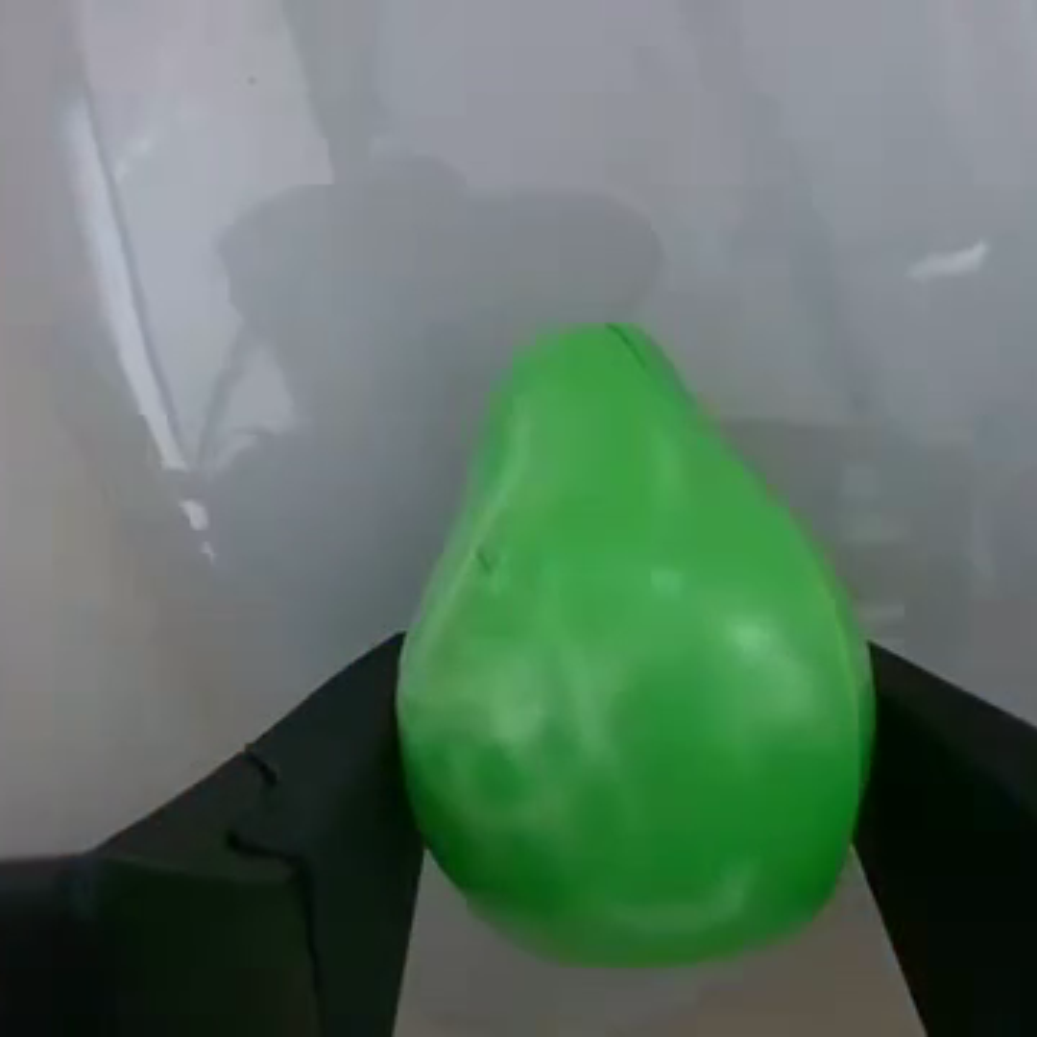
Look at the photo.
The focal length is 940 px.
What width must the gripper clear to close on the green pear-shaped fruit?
It measures about 4.0 centimeters.
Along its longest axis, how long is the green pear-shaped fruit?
I make the green pear-shaped fruit about 5.8 centimeters.
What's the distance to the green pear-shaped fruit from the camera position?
That's 7.2 centimeters.
